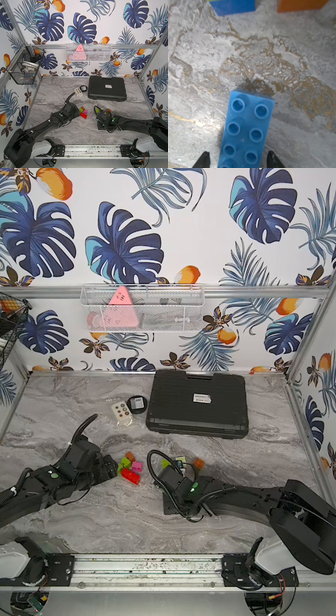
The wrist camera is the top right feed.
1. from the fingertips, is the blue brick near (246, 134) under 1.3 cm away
no
